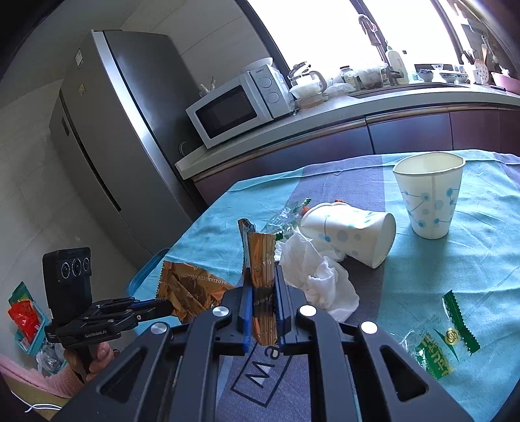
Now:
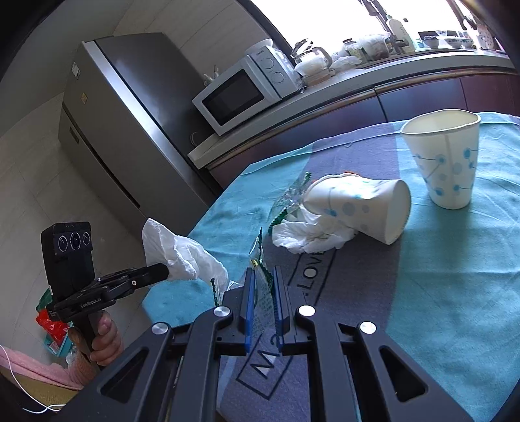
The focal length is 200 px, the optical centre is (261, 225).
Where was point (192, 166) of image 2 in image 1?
[178, 176]
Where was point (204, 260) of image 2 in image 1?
moved
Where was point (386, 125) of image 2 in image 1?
[375, 157]
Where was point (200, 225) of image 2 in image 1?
[185, 237]
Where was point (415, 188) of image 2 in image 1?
[399, 219]
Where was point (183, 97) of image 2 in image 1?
[176, 105]
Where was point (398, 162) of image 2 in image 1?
[384, 194]
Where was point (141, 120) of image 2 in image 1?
[134, 123]
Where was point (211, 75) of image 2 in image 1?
[208, 86]
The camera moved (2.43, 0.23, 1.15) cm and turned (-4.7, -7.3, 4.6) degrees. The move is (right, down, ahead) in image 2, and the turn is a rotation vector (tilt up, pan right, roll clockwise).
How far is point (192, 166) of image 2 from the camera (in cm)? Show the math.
Match in image 1: (178, 176)
Lens distortion: too large to triangulate
Estimated depth: about 84.0 cm
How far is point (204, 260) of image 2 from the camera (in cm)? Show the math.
Match in image 1: it moved, so can't triangulate
Estimated depth: about 18.7 cm
